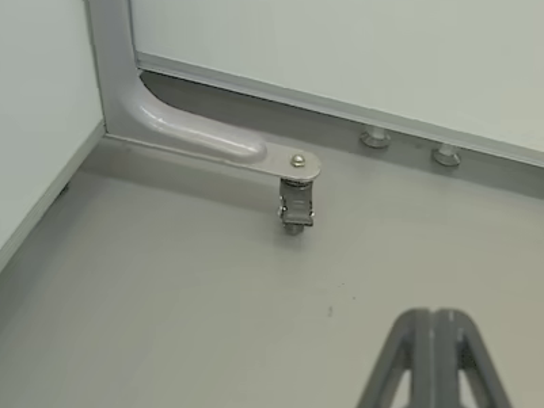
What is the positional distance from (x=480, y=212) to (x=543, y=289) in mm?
146

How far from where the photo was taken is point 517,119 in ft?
2.565

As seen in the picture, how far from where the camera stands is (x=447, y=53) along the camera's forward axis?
76.3cm

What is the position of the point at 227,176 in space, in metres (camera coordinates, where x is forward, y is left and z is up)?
(0.854, 0.050, 0.030)

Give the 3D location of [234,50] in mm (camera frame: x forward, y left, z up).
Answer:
(845, 38, 175)

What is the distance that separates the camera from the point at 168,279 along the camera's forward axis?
2.353ft

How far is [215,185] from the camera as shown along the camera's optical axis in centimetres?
84.3

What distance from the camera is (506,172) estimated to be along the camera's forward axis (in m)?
0.907

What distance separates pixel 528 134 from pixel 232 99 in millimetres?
406

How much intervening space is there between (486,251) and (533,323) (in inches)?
4.75

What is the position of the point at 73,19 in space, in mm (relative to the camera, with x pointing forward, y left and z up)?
(669, 168, 158)

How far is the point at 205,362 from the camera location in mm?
634

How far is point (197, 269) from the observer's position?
28.72 inches

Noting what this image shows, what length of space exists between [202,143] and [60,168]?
146 mm

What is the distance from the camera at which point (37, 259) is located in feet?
2.397

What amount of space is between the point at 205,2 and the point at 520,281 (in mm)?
475

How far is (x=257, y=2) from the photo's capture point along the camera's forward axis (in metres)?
0.800
